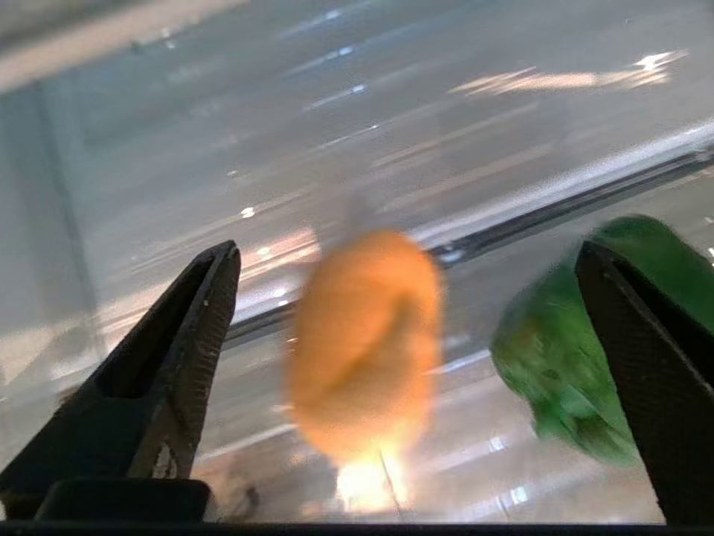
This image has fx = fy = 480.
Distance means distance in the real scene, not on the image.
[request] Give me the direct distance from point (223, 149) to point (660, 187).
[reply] 25.5 cm
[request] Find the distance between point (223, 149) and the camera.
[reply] 29.0 cm
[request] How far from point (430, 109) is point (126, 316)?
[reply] 21.4 cm
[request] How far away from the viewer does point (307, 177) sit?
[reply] 28.3 cm
